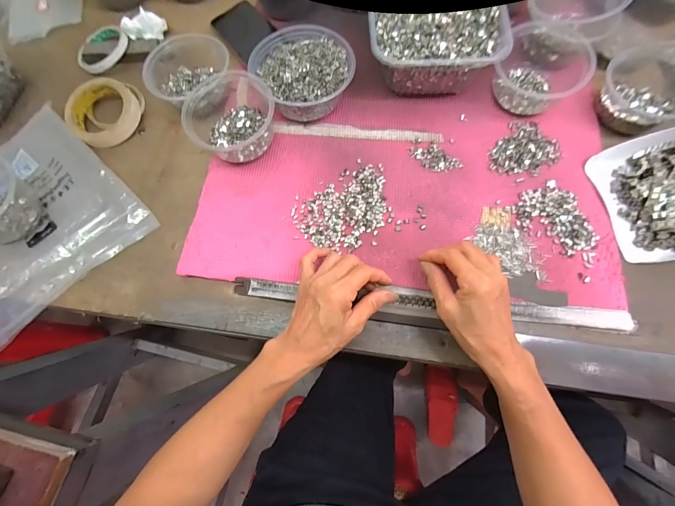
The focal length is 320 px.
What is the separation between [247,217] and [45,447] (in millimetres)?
369

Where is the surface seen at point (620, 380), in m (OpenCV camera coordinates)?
(0.302, 0.136, 0.341)

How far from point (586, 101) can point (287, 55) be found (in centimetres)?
41.9

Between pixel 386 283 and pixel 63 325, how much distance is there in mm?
1188

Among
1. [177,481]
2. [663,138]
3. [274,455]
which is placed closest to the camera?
[177,481]

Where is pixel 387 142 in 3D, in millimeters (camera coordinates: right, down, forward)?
(69, -153, 442)

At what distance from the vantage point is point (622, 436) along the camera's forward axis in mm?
474

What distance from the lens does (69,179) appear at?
1.448ft

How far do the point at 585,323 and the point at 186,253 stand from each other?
1.542 feet

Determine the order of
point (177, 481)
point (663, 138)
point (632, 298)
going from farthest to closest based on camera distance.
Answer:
point (663, 138)
point (632, 298)
point (177, 481)

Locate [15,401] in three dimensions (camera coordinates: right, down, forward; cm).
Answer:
(-55.6, 25.6, 55.0)

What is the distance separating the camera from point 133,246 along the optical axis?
1.344 ft

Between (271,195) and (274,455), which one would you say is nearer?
(271,195)

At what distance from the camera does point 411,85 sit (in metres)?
0.438

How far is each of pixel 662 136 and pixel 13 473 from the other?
0.872 meters

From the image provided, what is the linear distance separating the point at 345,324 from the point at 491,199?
252 mm

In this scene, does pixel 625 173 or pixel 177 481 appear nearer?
pixel 177 481

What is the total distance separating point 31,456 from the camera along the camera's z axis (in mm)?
372

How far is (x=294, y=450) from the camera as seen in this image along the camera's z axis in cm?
49.2

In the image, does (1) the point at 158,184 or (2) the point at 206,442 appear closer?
(2) the point at 206,442

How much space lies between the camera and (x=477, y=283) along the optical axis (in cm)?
29.3

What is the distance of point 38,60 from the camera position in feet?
1.687

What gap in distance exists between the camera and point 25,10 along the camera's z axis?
21.73 inches
